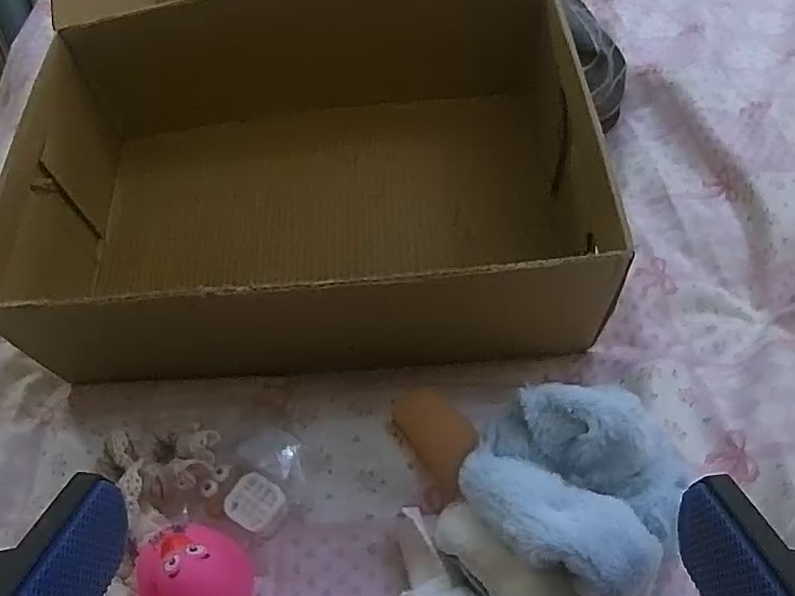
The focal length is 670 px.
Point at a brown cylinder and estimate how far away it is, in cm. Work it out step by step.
Pixel: (435, 434)
Edge pixels: (410, 458), (473, 423)
Apparent span = sqrt((473 - 410)^2 + (458 - 423)^2) = 72 px
Actual span ≈ 2.9 cm
Depth = focal length * actual span / apparent span = 670 * 2.9 / 72 = 27.0 cm
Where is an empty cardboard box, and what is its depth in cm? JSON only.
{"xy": [304, 183], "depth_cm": 38.9}
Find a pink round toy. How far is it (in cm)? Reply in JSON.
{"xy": [196, 581], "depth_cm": 21.3}
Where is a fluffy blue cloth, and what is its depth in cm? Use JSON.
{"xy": [576, 484], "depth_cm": 21.1}
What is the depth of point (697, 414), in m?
0.26
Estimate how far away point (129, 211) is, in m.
0.39
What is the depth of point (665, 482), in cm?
21.2
